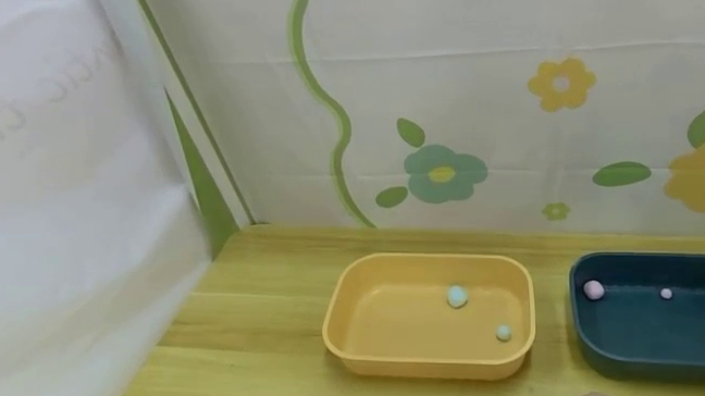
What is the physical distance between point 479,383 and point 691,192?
403 millimetres

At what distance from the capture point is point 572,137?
2.030 feet

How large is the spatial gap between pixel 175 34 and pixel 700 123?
26.05 inches

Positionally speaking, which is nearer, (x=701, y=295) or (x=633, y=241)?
(x=701, y=295)

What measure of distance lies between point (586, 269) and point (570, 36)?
34.6 centimetres

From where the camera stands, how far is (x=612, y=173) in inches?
25.31

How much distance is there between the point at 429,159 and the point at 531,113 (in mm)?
164

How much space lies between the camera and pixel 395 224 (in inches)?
32.31

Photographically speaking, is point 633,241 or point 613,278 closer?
point 613,278

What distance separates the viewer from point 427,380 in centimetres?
61.1

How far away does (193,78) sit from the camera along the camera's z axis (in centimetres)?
70.7

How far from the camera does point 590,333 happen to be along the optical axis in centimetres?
62.4

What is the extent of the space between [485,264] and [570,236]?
16.4 cm

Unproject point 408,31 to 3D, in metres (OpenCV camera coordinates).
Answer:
(0.062, -0.211, 0.559)

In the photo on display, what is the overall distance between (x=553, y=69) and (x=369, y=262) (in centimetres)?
37.2

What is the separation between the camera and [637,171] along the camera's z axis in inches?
24.95

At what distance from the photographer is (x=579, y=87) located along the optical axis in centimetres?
55.8

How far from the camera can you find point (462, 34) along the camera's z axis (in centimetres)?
54.3

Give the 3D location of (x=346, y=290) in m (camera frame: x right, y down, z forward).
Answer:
(-0.005, 0.132, 0.691)

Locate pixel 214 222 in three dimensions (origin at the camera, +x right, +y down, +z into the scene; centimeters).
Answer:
(-20.1, 3.8, 83.6)
